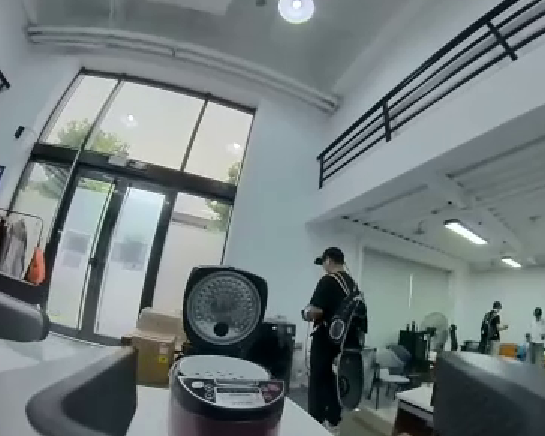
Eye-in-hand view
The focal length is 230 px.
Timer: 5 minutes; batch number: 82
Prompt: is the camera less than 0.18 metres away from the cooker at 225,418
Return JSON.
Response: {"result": false}

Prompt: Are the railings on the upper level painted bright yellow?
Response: No, they are black.

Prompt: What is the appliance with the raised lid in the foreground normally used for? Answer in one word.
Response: Cooking

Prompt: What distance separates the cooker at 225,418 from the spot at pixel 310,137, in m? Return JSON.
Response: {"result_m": 4.30}

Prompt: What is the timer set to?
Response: The timer is set to 5 minutes.

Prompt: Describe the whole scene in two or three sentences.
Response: A rice cooker with its lid open sits on a white surface in a bright, high-ceilinged room with white walls. Behind it, a person in dark clothes and a cap stands wearing a backpack, and other people are farther back on the right. Tall black-framed windows and glass doors are on the left, and a black railing runs along an upper level on the right.

